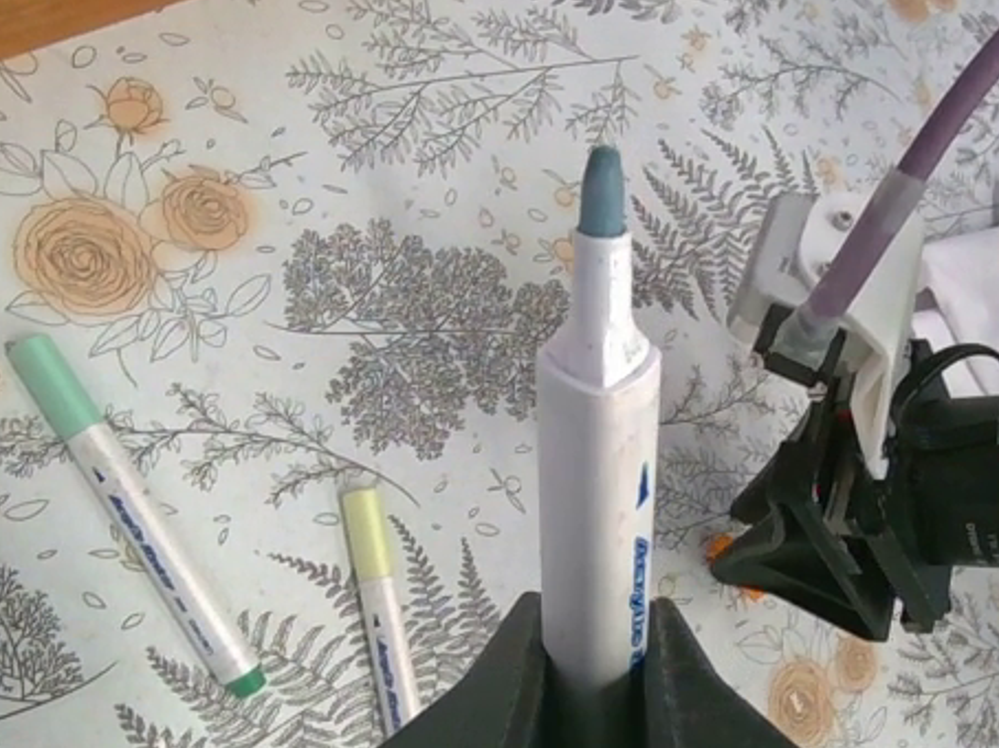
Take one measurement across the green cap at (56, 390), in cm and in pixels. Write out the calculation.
Physical span ≈ 3.1 cm
Opposite edges: (22, 339), (83, 430)
Span in pixels = √((83 − 22)² + (430 − 339)²) = 110 px
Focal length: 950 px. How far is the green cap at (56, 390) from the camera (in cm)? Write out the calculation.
Distance = focal length × physical span / span in pixels = 950 × 3.1 / 110 = 26.8 cm
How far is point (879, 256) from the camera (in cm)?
22.6
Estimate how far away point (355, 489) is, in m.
0.327
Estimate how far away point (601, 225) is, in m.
0.085
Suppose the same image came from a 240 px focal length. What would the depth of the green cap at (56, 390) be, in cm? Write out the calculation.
Distance = focal length × physical span / span in pixels = 240 × 3.1 / 110 = 6.8 cm
